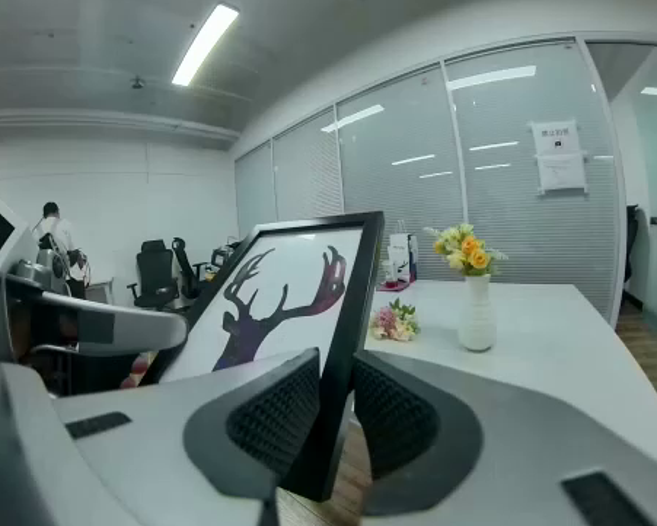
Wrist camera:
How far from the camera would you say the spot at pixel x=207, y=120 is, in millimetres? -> 3026 millimetres
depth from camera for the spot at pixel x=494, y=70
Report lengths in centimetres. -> 95 centimetres
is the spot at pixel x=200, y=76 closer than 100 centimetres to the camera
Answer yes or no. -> No
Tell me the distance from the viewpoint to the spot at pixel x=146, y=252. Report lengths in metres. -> 2.65 metres
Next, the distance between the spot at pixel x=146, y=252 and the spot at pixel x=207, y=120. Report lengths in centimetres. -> 235 centimetres
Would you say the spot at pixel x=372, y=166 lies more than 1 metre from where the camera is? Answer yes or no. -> Yes
